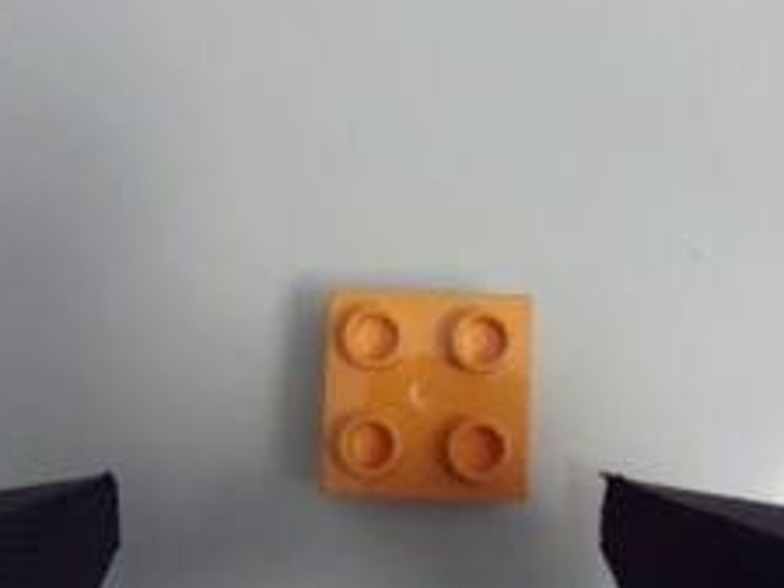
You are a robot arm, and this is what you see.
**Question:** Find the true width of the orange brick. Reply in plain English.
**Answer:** A grasp on the orange brick requires a jaw opening of about 3.2 cm.

